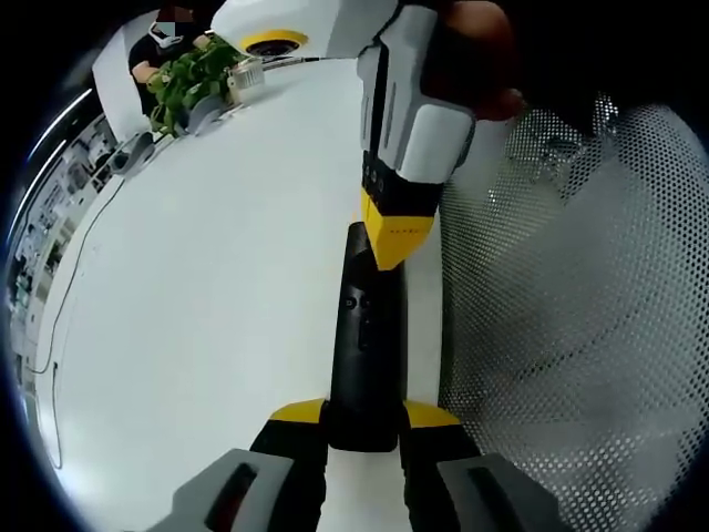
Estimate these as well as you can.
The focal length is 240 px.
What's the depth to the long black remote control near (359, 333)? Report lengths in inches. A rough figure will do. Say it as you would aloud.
Five inches.
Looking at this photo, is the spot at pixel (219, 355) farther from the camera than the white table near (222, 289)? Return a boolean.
False
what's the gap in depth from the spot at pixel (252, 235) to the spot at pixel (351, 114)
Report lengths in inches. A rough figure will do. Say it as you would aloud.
Five inches.
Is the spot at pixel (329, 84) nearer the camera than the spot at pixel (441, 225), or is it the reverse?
The spot at pixel (441, 225).
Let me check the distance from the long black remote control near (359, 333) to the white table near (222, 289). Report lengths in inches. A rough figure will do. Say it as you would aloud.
Four inches.
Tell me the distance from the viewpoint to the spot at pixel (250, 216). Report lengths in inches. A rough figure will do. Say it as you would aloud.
Eight inches.
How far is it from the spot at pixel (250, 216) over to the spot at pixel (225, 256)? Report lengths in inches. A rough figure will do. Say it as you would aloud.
Two inches.
